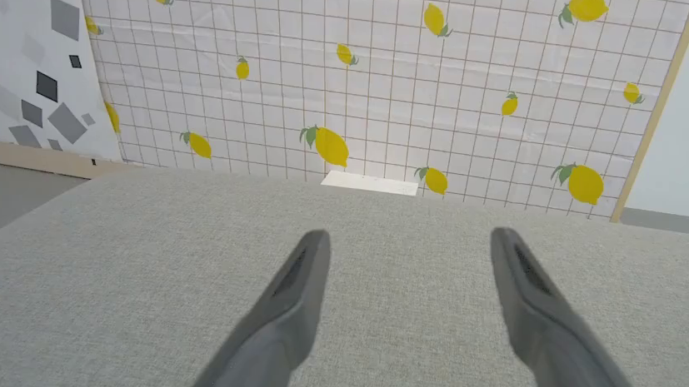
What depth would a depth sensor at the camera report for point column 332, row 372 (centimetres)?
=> 22.6 cm
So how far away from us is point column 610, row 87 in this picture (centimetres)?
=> 71.2 cm
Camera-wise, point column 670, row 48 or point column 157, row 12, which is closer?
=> Point column 670, row 48
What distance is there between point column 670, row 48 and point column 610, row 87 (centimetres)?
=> 11.1 cm
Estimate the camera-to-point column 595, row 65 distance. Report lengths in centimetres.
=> 70.5 cm
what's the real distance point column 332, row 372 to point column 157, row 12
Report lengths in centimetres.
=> 88.3 cm
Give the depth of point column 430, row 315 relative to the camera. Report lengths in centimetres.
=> 26.3 cm
